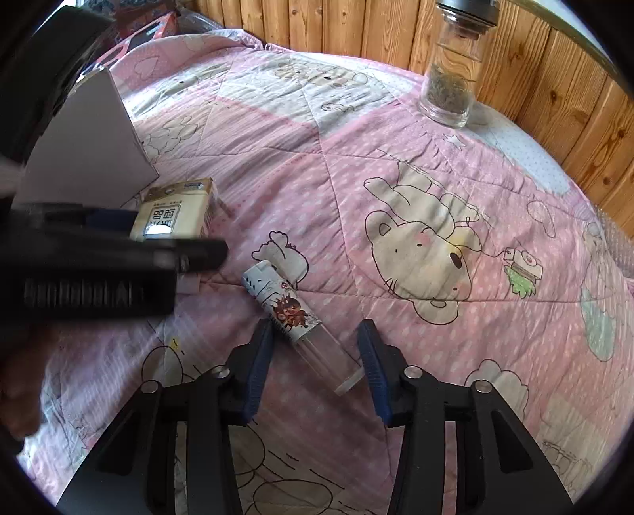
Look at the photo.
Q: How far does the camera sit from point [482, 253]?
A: That's 14.5 centimetres.
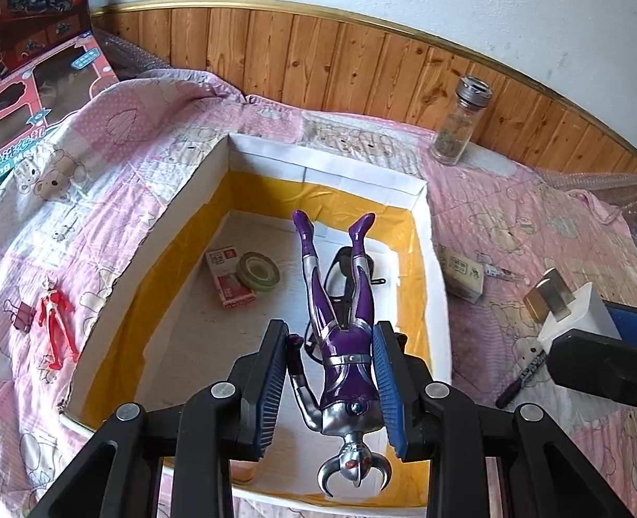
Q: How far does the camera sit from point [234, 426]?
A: That's 7.3 centimetres.
